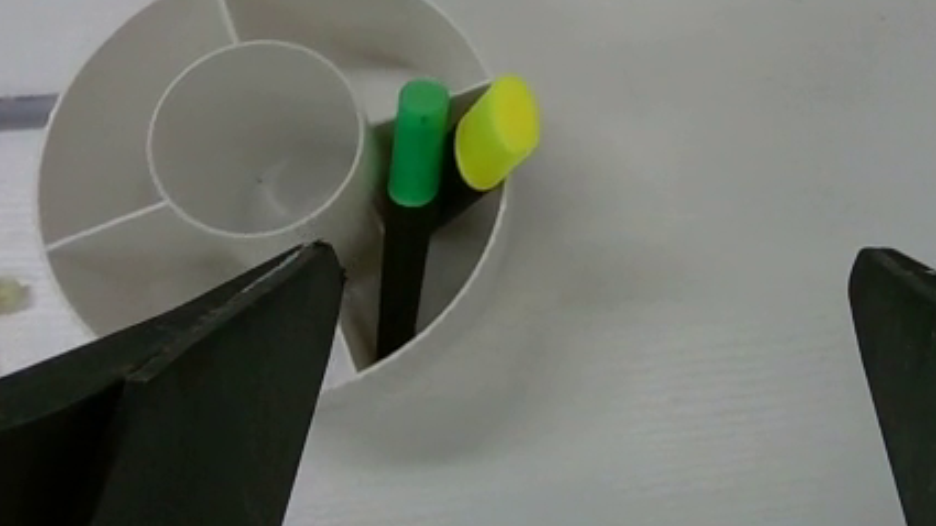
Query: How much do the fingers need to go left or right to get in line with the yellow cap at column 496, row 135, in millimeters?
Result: left by 27
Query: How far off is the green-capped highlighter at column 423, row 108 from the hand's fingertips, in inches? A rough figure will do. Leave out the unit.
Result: 5
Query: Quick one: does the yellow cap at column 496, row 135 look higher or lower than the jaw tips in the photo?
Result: higher
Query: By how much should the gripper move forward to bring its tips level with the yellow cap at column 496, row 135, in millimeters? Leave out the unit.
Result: 83
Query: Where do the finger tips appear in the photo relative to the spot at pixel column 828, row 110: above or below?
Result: below
